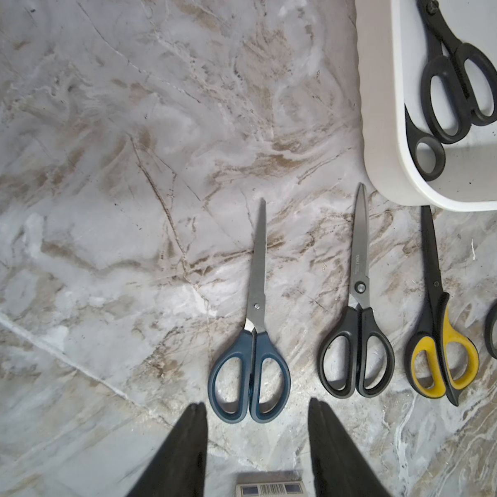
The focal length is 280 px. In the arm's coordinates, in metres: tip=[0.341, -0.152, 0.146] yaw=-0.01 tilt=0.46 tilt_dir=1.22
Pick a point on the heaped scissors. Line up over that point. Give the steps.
Heaped scissors: at (356, 326)
Going straight down, the gripper lands at: (233, 318)
Gap right in the image ≈ 0.101 m
Gap up in the image ≈ -0.009 m
Image right, in the arm's axes = (cos(yaw), sin(yaw)) = (cos(-0.01), sin(-0.01)) = (1.000, -0.010)
Image up, in the arm's axes = (-sin(yaw), cos(yaw)) = (0.010, 1.000)
Move = gap right × image right + gap up × image up = 0.101 × (1.000, -0.010) + (-0.009) × (0.010, 1.000) = (0.101, -0.010) m
New position = tip + move = (0.341, -0.152) + (0.101, -0.010) = (0.442, -0.162) m
Length of the move = √(0.101² + (-0.010)²) = 0.101 m
Lined up before moving (within 0.02 m)? 0.101 ≥ 0.02, so no
